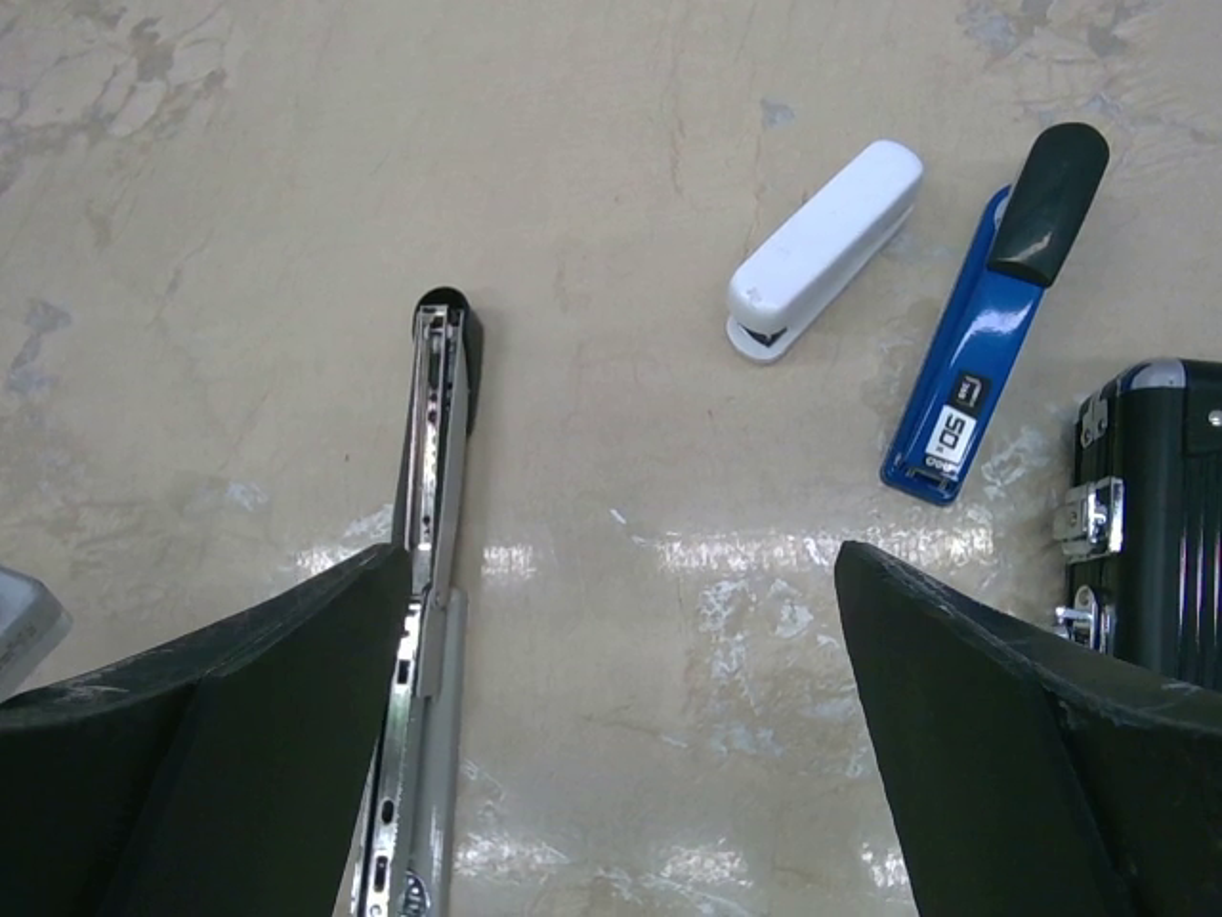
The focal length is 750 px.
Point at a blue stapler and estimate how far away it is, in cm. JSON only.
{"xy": [1028, 228], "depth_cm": 27.8}
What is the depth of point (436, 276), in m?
0.383
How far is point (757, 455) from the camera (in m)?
0.336
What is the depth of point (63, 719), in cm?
6.2
